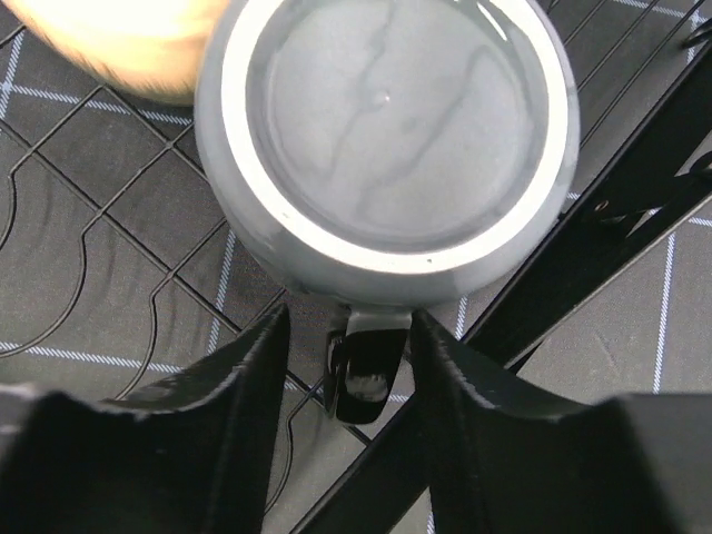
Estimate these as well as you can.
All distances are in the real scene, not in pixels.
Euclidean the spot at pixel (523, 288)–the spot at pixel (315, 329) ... 89 mm
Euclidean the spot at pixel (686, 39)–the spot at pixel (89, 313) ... 321 mm
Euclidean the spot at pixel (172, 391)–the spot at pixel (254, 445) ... 29 mm
